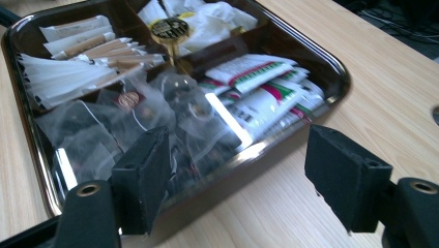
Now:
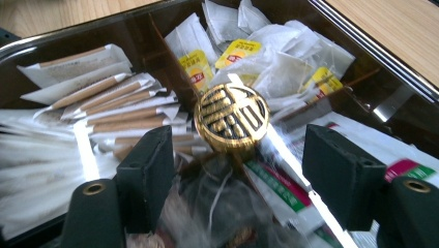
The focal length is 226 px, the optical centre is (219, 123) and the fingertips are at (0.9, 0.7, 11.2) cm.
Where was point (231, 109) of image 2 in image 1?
[170, 28]
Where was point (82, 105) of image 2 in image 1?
[83, 52]
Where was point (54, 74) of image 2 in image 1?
[62, 36]
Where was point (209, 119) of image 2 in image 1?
[158, 32]
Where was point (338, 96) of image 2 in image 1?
[245, 39]
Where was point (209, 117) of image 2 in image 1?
[158, 31]
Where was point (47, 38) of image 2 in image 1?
[58, 10]
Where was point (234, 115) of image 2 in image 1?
[171, 30]
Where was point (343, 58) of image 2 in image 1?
[250, 20]
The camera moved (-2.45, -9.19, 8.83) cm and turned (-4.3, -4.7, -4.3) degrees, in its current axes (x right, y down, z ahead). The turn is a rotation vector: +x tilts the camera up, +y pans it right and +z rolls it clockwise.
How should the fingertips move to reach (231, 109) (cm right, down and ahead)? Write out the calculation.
Same point in image 1: (170, 28)
Lens distortion: small
Corrected for the turn = (170, 28) rotated by (4.3, 4.7, 4.3) degrees = (196, 6)
Disparity in y = 6 - 109 = -103 px
Pixels from centre = 6 - 123 = -117 px
Depth = (focal length * move down - pixels from centre * move ahead) / disparity = (226 * (-9.19) - (-117) * 8.83) / (-103) = (-2076.94 - (-1033.11)) / (-103) = -1043.83 / (-103) = 10.1 cm
Right of the camera = (x - centre x) * depth / focal length = (231 - 219) * 10.1 / 226 = 0.5 cm
Down from the camera = (y - centre y) * depth / focal length = (109 - 123) * 10.1 / 226 = -0.6 cm
From the fingertips = (right, down, depth) - fingertips = (0.5, -0.6, 10.1) - (0.9, 0.7, 11.2) = (-0.4, -1.3, -1.1) cm
Is that point where the fingertips would close? maybe
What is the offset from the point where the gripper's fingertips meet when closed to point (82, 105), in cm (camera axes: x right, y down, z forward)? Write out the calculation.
Same point in image 1: (83, 52)
Lens distortion: small
Corrected for the turn = (83, 52) rotated by (4.3, 4.7, 4.3) degrees = (110, 27)
Disparity in y = 27 - 105 = -78 px
Pixels from centre = 27 - 123 = -96 px
Depth = (focal length * move down - pixels from centre * move ahead) / disparity = (226 * (-9.19) - (-96) * 8.83) / (-78) = (-2076.94 - (-847.68)) / (-78) = -1229.26 / (-78) = 15.8 cm
Right of the camera = (x - centre x) * depth / focal length = (82 - 219) * 15.8 / 226 = -9.6 cm
Down from the camera = (y - centre y) * depth / focal length = (105 - 123) * 15.8 / 226 = -1.3 cm
From the fingertips = (right, down, depth) - fingertips = (-9.6, -1.3, 15.8) - (0.9, 0.7, 11.2) = (-10.5, -2.0, 4.6) cm
Is that point where the fingertips would close? no
